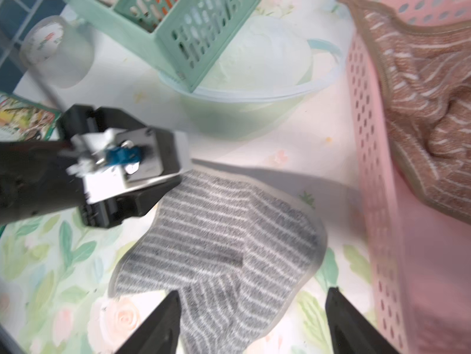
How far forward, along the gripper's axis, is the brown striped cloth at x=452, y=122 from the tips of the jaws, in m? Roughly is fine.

Approximately 0.13 meters.

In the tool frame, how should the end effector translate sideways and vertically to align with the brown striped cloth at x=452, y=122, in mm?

Move the gripper 194 millimeters to the right and 52 millimeters up.

